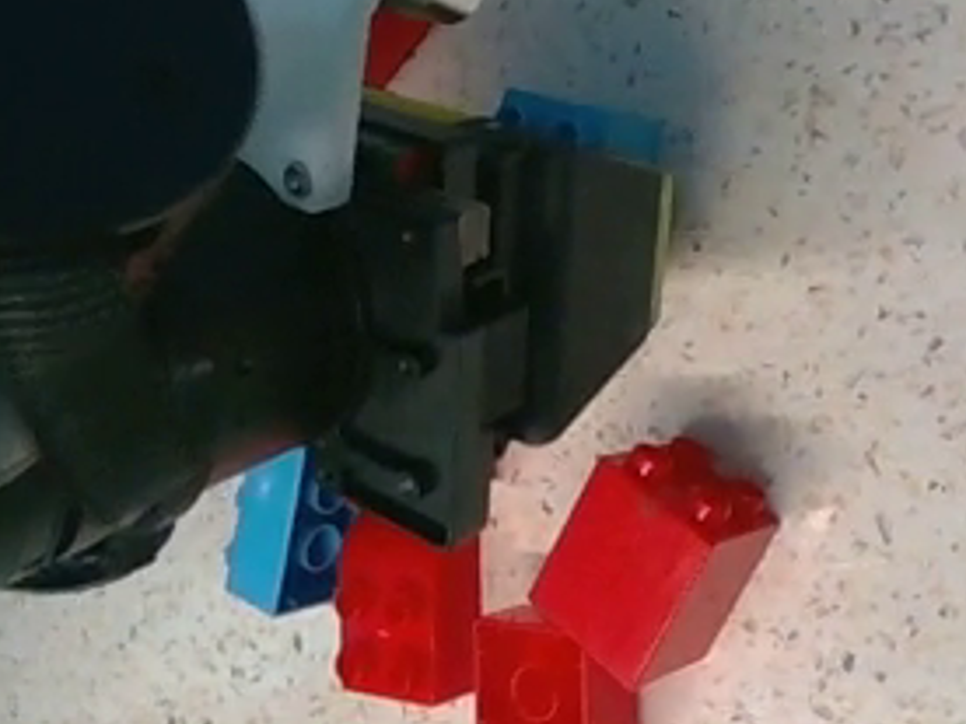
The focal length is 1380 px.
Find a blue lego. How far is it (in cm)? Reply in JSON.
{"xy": [295, 522], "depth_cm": 34.4}
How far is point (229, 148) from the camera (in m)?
0.134
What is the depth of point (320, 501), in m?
0.352
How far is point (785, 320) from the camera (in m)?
0.300
